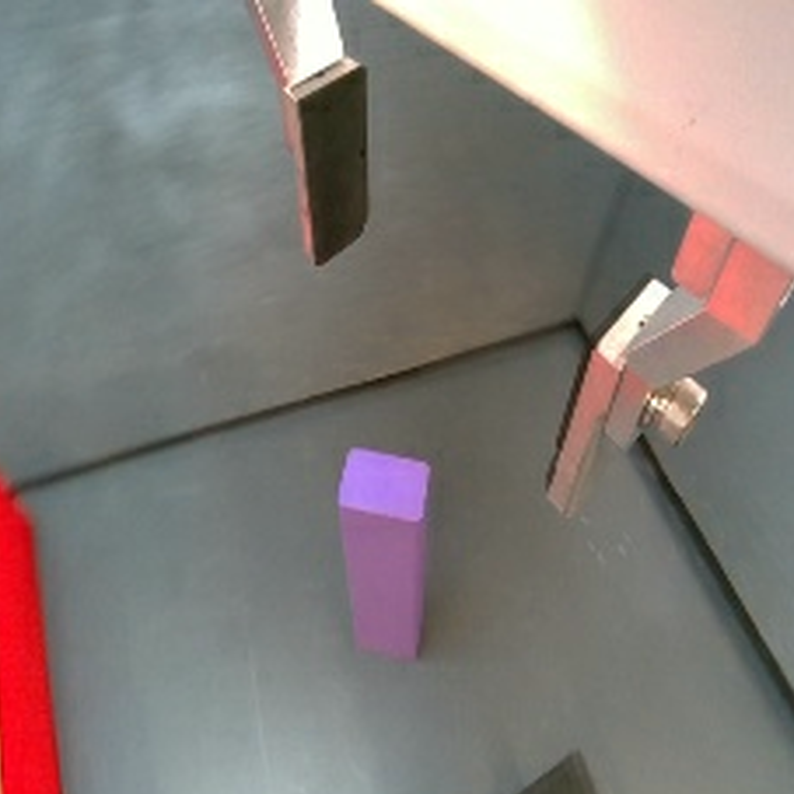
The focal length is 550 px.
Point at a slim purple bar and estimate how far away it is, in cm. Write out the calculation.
Location: (386, 554)
Opposite edges: (344, 552), (425, 556)
Apparent span = √((425 - 344)² + (556 - 552)²) = 81 px
Real span ≈ 3.3 cm
Depth = focal length × real span / apparent span = 550 × 3.3 / 81 = 22.4 cm
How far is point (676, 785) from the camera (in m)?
0.253
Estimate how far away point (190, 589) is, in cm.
29.9
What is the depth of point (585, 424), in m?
0.115
